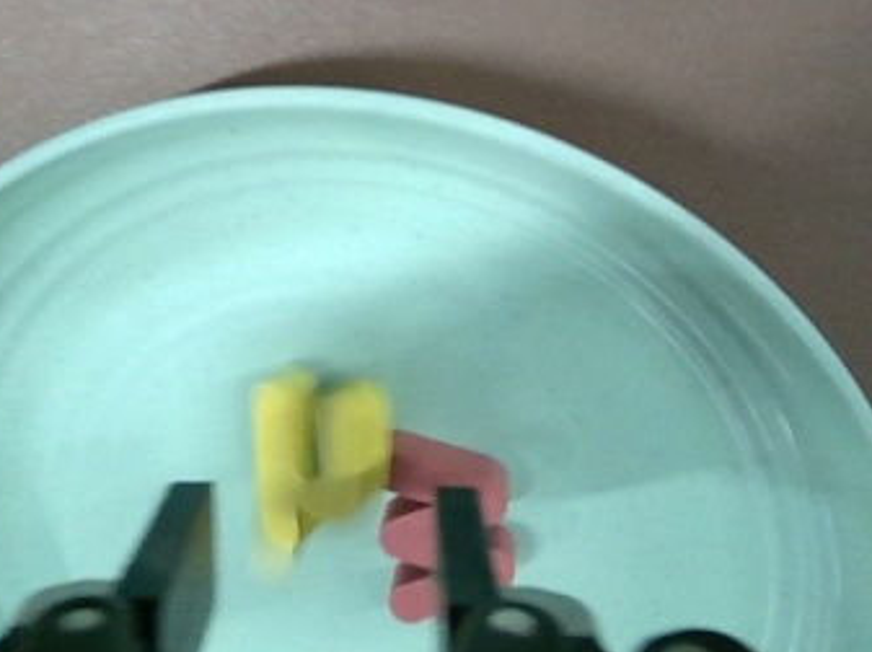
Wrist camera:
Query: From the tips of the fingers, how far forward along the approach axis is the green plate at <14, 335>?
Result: 0.028 m forward.
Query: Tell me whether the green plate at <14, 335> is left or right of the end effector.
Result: Left, as far as I can tell.
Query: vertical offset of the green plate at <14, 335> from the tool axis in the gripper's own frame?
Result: It's 0.033 m up in the gripper's frame.
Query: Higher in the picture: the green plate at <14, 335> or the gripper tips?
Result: The green plate at <14, 335> is higher in the picture.
